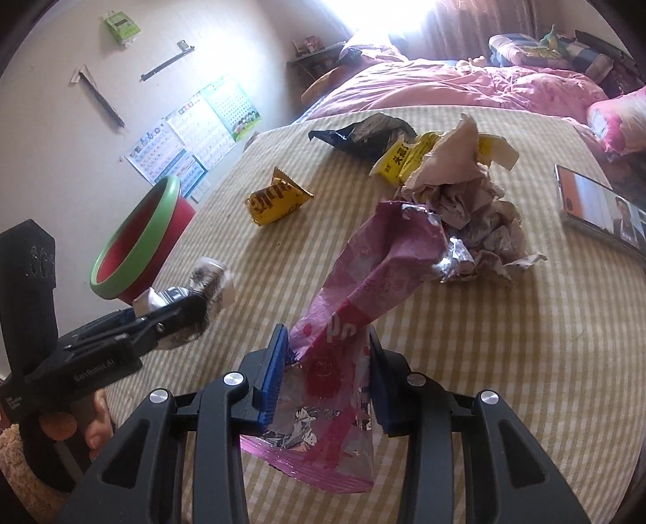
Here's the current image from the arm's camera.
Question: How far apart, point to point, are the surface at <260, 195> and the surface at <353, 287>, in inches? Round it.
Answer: I get 6 in.

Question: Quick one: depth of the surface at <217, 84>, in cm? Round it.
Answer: Somewhere near 152 cm.

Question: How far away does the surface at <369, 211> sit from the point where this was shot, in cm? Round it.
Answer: Maybe 21 cm.

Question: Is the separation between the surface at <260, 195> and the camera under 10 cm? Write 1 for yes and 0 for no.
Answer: 0

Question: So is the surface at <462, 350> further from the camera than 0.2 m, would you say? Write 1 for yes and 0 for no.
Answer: 0

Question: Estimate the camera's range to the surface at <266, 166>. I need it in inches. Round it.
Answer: 13 in from the camera.

